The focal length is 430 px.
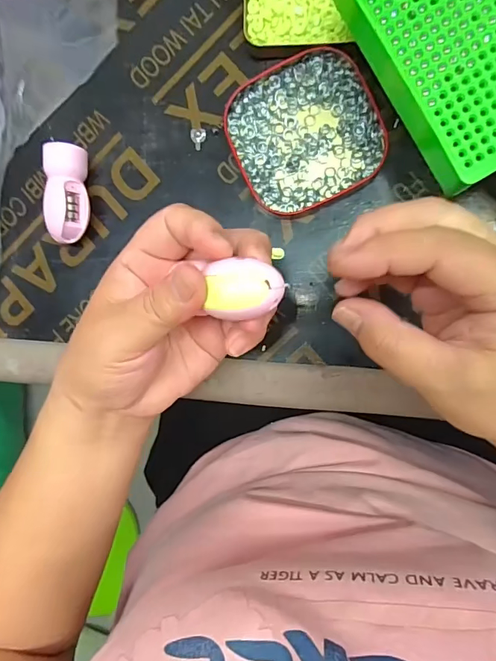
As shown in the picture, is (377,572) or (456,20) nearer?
(377,572)

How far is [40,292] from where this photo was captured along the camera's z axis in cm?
34.2

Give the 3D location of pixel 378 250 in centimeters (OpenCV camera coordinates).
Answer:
(5.7, -3.5, 18.9)

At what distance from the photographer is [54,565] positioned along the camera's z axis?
0.270 meters

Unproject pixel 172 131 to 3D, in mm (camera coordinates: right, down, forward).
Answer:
(-56, -149, 325)

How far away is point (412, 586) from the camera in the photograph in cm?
19.7

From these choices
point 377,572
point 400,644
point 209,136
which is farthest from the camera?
point 209,136

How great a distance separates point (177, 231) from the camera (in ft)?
0.721

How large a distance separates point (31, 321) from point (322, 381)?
0.233 meters

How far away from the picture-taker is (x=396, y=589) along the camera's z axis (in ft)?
0.645

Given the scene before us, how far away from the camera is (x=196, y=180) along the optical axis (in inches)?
12.75

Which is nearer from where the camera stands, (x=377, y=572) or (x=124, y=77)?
(x=377, y=572)

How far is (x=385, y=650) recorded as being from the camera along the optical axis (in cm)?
17.3

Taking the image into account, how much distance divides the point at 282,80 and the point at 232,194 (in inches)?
3.35

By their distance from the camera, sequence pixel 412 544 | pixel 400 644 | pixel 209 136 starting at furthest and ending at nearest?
pixel 209 136, pixel 412 544, pixel 400 644

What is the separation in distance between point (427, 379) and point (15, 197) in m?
0.330

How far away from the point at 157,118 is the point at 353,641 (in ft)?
1.127

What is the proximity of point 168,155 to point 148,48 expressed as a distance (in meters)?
0.081

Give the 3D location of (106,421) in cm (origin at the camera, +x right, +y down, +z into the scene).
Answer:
(-8.5, 5.4, 25.8)

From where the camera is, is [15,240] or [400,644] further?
[15,240]

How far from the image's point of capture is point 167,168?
1.070 ft

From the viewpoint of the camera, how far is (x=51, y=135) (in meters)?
0.340

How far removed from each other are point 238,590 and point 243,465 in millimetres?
159
